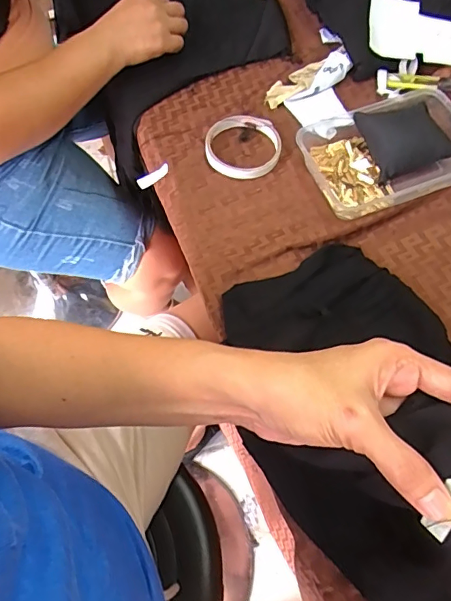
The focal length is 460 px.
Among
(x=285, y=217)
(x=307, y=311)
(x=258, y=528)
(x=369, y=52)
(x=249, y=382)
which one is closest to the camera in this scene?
(x=249, y=382)

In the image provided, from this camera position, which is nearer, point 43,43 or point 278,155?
point 278,155

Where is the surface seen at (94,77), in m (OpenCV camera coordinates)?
(-0.155, -0.263, 0.531)

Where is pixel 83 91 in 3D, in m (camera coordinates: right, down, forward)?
(-0.167, -0.245, 0.529)

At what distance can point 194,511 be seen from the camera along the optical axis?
0.558 metres

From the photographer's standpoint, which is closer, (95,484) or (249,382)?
(249,382)

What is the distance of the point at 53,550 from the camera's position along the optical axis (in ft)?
1.071

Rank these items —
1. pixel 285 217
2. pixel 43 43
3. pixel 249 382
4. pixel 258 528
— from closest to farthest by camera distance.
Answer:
pixel 249 382, pixel 285 217, pixel 43 43, pixel 258 528

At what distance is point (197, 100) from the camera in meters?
0.561

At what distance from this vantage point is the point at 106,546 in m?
0.393

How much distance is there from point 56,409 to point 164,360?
9.4cm

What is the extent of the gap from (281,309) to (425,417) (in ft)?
0.606

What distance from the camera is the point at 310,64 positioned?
564 mm

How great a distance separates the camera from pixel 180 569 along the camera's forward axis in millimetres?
514

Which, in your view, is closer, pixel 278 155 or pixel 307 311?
pixel 307 311

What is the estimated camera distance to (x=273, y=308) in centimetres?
42.6

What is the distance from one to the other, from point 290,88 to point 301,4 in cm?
20.6

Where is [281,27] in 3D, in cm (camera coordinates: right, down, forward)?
(7.5, -36.5, 60.5)

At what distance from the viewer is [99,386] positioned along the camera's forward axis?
0.298m

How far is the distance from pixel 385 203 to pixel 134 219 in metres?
0.389

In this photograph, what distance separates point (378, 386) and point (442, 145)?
32.1cm

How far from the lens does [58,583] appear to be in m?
0.308

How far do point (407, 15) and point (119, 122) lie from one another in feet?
1.233
